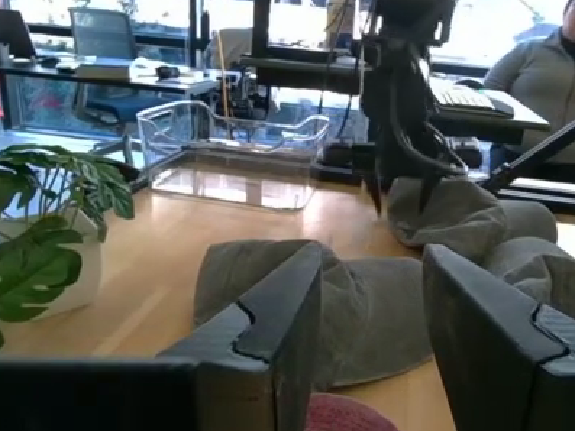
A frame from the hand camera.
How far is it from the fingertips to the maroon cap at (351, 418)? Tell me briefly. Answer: Distance is 18.8 cm.
